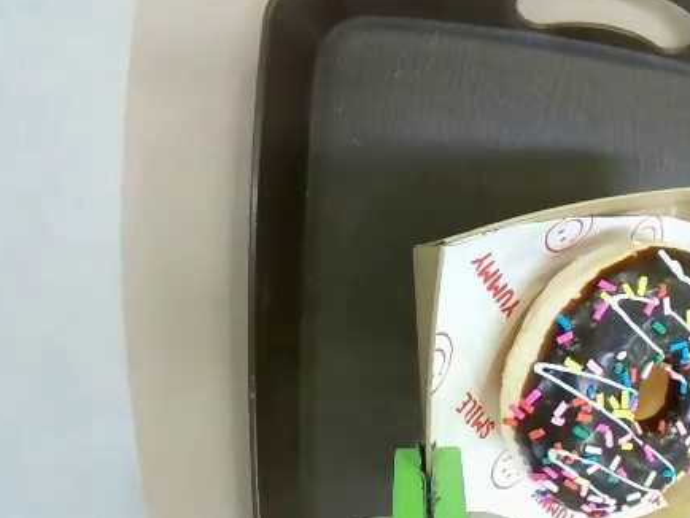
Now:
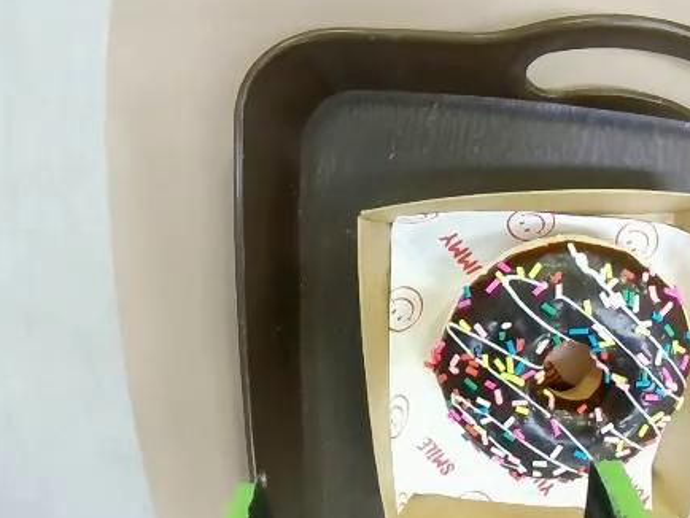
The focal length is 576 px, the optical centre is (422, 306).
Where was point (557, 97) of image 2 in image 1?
[543, 28]
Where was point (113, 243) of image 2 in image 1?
[122, 158]
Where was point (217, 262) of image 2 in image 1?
[224, 173]
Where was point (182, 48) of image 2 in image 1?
out of view
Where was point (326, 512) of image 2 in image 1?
[317, 436]
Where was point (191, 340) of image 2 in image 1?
[192, 251]
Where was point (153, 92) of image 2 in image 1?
[177, 16]
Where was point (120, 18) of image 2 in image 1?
out of view
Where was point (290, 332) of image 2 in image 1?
[292, 237]
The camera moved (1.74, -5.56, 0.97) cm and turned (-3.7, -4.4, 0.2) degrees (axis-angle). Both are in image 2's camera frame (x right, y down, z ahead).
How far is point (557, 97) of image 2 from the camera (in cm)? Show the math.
Match in image 1: (543, 28)
Lens distortion: too large to triangulate
Estimated depth ~ 20.3 cm
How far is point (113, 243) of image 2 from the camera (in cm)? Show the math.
Match in image 1: (122, 158)
Lens distortion: too large to triangulate
Estimated depth ~ 23.2 cm
